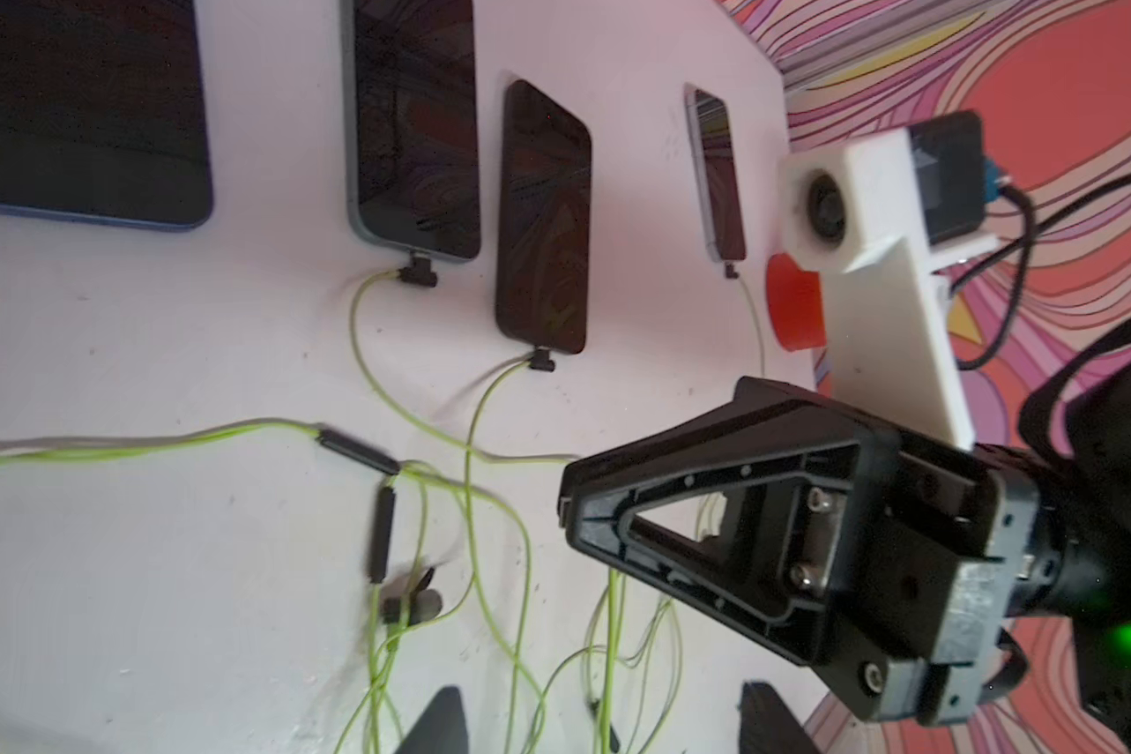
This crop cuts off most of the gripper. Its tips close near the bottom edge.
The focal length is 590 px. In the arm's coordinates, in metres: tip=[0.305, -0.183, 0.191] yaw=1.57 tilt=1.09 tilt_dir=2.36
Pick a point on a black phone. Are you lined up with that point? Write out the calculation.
Black phone: at (538, 281)
Where the gripper would land if lowered vertically: (184, 619)
Error right in the picture ~ 0.156 m
Error up in the picture ~ 0.157 m
Picture right, in the arm's axes = (cos(yaw), sin(yaw)) = (cos(1.57), sin(1.57)) = (0.001, 1.000)
Picture up, in the arm's axes = (-sin(yaw), cos(yaw)) = (-1.000, 0.001)
Move = error right * picture right + error up * picture up = 0.156 * (0.001, 1.000) + 0.157 * (-1.000, 0.001) = (-0.157, 0.156) m
New position = tip + move = (0.305, -0.183) + (-0.157, 0.156) = (0.148, -0.027) m
Distance to move = sqrt((-0.157)**2 + 0.156**2) = 0.221 m
Lined up (within 0.02 m)? 0.221 >= 0.02, so no
